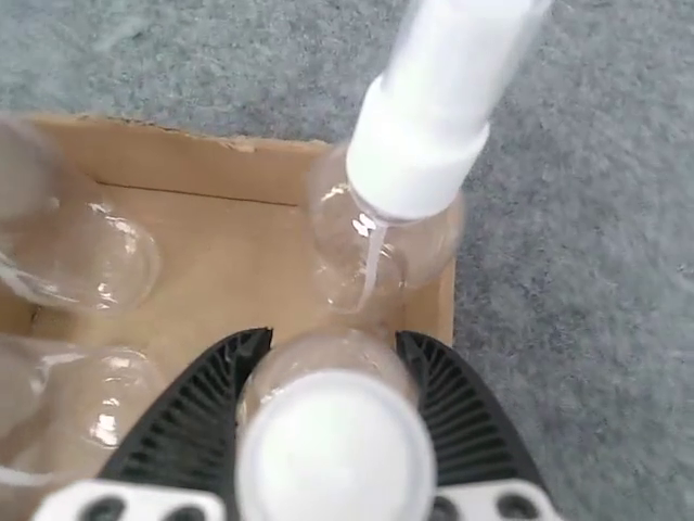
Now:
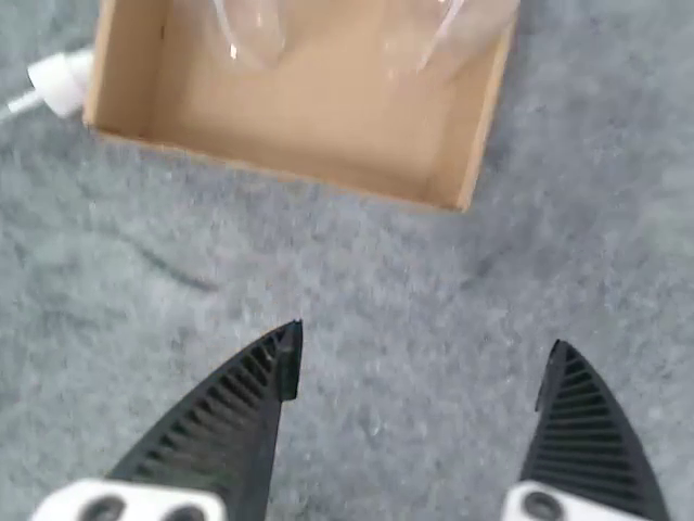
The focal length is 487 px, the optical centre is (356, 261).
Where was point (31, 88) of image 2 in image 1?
out of view
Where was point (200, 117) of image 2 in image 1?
hidden
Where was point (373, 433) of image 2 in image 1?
out of view
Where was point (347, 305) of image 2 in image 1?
out of view
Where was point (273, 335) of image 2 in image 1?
on the gripper
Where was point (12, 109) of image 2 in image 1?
out of view
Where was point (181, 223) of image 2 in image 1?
out of view
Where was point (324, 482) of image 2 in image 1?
out of view
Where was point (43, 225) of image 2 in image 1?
out of view
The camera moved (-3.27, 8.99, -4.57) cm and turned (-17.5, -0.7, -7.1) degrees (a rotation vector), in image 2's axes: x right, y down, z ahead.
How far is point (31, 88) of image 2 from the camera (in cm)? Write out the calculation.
Same point in image 1: out of view, so can't triangulate
Depth by eye: about 24.5 cm
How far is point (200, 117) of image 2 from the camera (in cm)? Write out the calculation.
Same point in image 1: hidden, so can't triangulate
Depth by eye: about 25.3 cm
